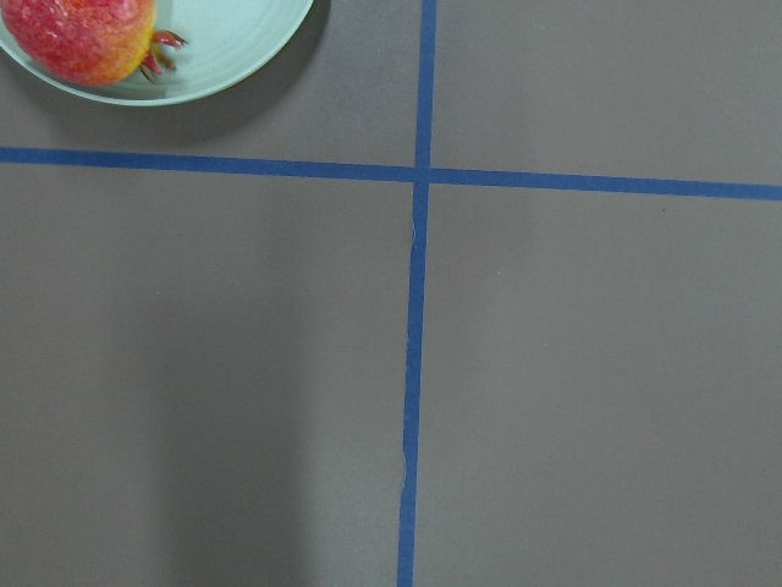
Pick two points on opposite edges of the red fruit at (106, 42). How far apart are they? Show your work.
Real size ≈ 9.1 cm
Endpoints: (17, 42), (183, 42)
Apparent size = 183 - 17 = 166 px
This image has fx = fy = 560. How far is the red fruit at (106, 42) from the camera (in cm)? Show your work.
Distance from the camera = focal length * real size / apparent size = 560 * 9.1 / 166 = 30.7 cm
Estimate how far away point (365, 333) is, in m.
0.374
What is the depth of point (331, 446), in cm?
37.2
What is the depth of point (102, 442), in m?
0.365
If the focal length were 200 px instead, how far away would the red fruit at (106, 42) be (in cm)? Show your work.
Distance from the camera = focal length * real size / apparent size = 200 * 9.1 / 166 = 11.0 cm
